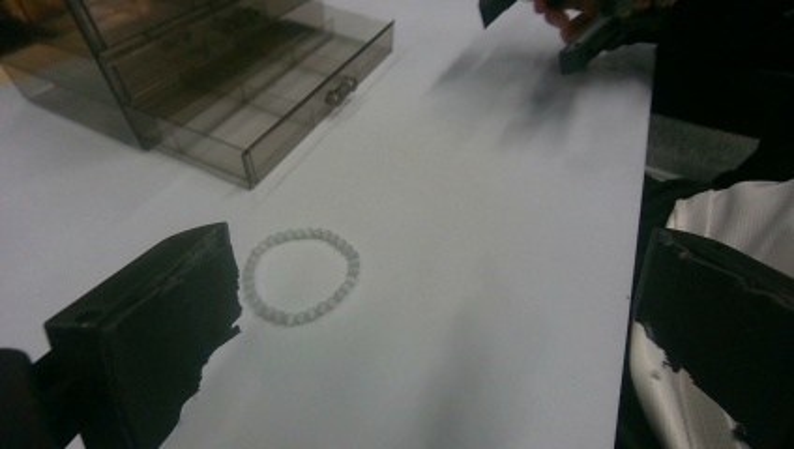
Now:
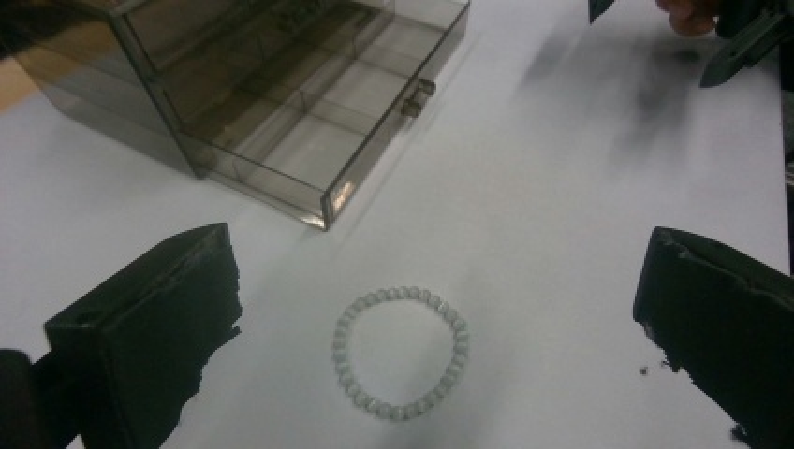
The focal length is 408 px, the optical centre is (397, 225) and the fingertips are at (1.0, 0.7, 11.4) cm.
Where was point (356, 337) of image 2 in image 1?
[266, 266]
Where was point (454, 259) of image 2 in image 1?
[357, 210]
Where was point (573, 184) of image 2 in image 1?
[469, 157]
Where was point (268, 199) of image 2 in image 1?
[204, 166]
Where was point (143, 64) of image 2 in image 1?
[95, 42]
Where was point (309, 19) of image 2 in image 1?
[251, 28]
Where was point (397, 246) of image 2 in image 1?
[310, 200]
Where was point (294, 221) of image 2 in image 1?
[224, 183]
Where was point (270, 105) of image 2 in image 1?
[216, 96]
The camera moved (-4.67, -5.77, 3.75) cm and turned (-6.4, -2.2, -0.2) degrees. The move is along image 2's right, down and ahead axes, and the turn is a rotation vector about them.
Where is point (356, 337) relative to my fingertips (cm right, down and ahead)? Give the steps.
Match in image 1: (266, 266)
Lens distortion: small
With the camera's turn undone = (266, 266) rotated by (6.4, 2.2, 0.2) degrees = (284, 220)
Disparity in y = 220 - 337 = -117 px
Pixels from centre = 220 - 225 = -5 px
Depth = (focal length × move down - pixels from centre × move ahead) / disparity = (408 × (-5.77) - (-5) × 3.75) / (-117) = (-2354.16 - (-18.75)) / (-117) = -2335.41 / (-117) = 20.0 cm
Right of the camera = (x - centre x) × depth / focal length = (356 - 397) × 20.0 / 408 = -2.0 cm
Down from the camera = (y - centre y) × depth / focal length = (337 - 225) × 20.0 / 408 = 5.5 cm
From the fingertips = (right, down, depth) - fingertips = (-2.0, 5.5, 20.0) - (1.0, 0.7, 11.4) = (-3.0, 4.8, 8.6) cm
Between the fingers? no
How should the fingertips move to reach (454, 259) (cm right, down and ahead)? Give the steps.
Match in image 1: (357, 210)
Lens distortion: small
With the camera's turn undone = (357, 210) rotated by (6.4, 2.2, 0.2) degrees = (373, 164)
Disparity in y = 164 - 259 = -95 px
Pixels from centre = 164 - 225 = -61 px
Depth = (focal length × move down - pixels from centre × move ahead) / disparity = (408 × (-5.77) - (-61) × 3.75) / (-95) = (-2354.16 - (-228.75)) / (-95) = -2125.41 / (-95) = 22.4 cm
Right of the camera = (x - centre x) × depth / focal length = (454 - 397) × 22.4 / 408 = 3.1 cm
Down from the camera = (y - centre y) × depth / focal length = (259 - 225) × 22.4 / 408 = 1.9 cm
From the fingertips = (right, down, depth) - fingertips = (3.1, 1.9, 22.4) - (1.0, 0.7, 11.4) = (2.1, 1.2, 11.0) cm
Between the fingers? no
